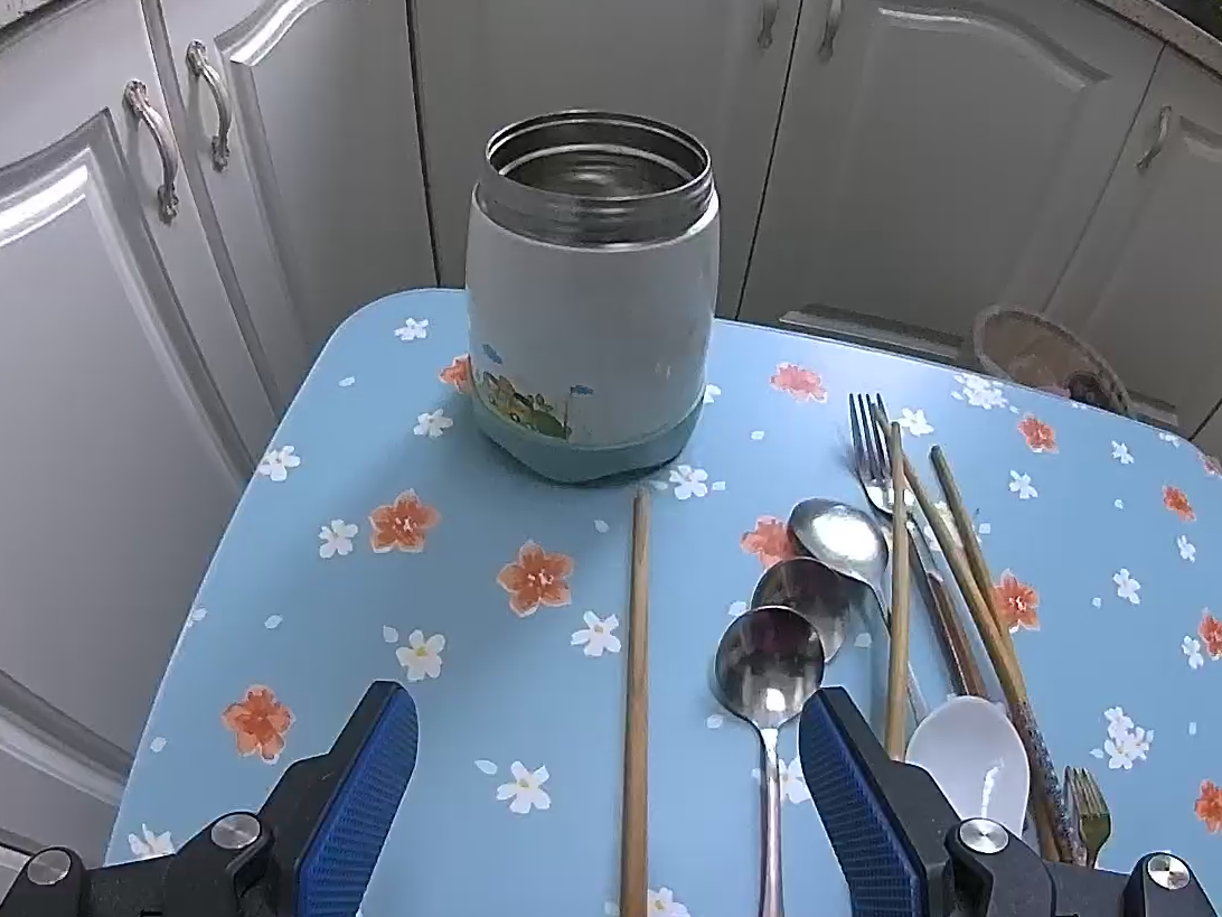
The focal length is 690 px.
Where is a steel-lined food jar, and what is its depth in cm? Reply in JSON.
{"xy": [592, 237], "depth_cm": 20.6}
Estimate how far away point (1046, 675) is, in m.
0.254
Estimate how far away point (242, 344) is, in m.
0.518
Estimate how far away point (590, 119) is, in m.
0.238
